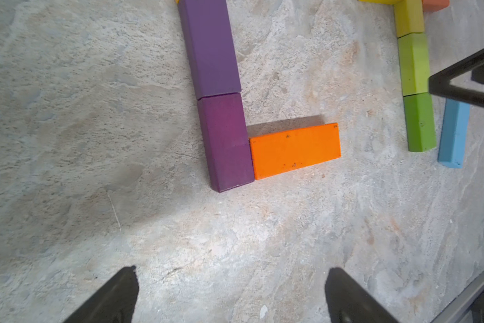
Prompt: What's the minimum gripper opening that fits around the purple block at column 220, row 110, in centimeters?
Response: about 2.9 centimeters

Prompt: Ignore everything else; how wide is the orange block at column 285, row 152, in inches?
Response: about 1.1 inches

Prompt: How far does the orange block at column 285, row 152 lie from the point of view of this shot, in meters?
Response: about 0.171 meters

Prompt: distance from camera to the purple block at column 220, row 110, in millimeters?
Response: about 149 millimeters

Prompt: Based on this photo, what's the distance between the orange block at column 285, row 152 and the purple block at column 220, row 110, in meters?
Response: about 0.057 meters

